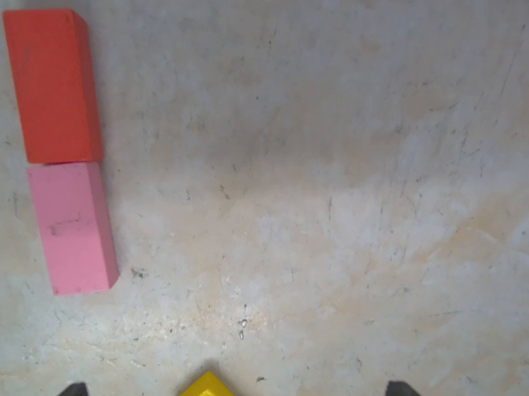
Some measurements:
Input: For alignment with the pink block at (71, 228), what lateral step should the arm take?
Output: Lining my fingers up with the pink block at (71, 228) takes a sideways move of 8.1 centimeters left.
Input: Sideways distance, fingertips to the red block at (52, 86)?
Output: The left/right gap between the gripper fingers and the red block at (52, 86) measures 8.2 centimeters left.
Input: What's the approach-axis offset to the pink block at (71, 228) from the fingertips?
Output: The forward distance from the fingertips along the tool axis to the pink block at (71, 228) is 6.4 centimeters.
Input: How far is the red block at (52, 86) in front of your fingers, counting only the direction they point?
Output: For the fingertips to be even with the red block at (52, 86), the arm must advance 7.9 centimeters.
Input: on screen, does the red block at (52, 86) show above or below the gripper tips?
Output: In the image, the red block at (52, 86) is above the gripper tips.
